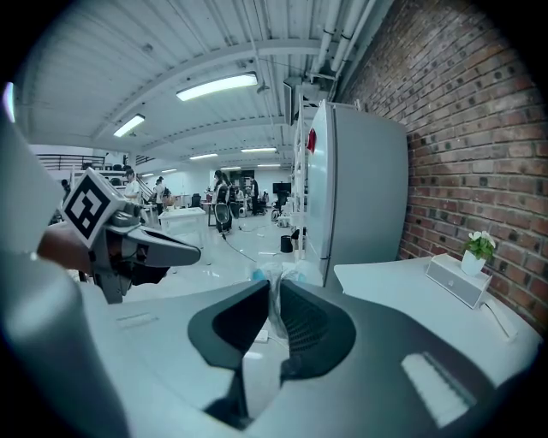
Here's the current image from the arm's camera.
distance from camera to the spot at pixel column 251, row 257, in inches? 76.5 in from the camera.
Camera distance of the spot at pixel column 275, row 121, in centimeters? Maybe 263.2 cm.
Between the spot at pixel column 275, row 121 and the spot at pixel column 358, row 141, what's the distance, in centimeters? Around 285.1 cm, point to point.
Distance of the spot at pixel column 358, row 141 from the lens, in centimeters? Its depth is about 53.3 cm.
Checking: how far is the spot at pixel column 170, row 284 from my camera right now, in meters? Close to 1.164 m.
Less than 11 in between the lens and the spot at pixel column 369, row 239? no
